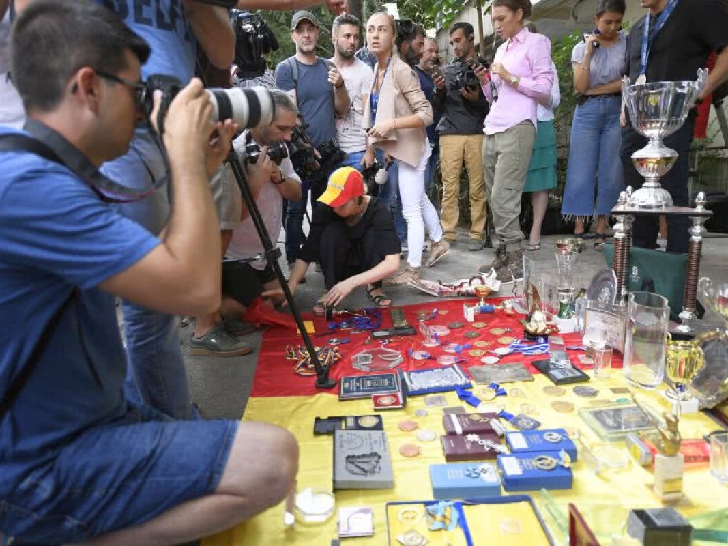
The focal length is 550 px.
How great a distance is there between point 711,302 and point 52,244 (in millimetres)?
2109

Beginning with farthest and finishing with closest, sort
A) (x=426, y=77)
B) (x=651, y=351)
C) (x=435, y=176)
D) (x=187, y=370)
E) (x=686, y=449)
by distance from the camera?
(x=435, y=176) > (x=426, y=77) > (x=187, y=370) > (x=651, y=351) > (x=686, y=449)

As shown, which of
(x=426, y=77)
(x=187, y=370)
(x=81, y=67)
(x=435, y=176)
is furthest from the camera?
(x=435, y=176)

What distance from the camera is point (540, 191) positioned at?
4.65 meters

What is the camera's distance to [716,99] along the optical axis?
3.75 metres

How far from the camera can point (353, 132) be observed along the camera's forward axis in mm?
4078

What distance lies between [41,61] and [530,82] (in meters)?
3.46

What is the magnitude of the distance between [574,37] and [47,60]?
19.6 ft

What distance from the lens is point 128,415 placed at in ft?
4.34

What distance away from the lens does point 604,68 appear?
13.4 ft

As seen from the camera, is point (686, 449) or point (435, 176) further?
point (435, 176)

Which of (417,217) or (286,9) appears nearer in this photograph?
(286,9)

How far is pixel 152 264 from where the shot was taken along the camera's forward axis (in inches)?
41.0

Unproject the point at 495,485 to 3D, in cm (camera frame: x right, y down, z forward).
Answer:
(36, 59, 155)

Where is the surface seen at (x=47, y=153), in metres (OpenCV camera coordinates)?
(-0.61, -0.23, 1.05)

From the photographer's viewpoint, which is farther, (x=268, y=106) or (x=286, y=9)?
(x=286, y=9)

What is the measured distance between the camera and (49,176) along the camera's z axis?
100 centimetres

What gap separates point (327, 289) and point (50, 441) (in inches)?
99.4

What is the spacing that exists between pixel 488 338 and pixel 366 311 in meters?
0.78

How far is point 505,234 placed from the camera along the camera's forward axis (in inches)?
154

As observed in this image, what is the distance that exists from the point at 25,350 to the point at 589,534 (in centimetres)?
119

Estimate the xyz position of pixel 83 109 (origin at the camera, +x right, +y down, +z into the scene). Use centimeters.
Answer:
(-56, -32, 109)

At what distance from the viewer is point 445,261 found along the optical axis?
4.53 m
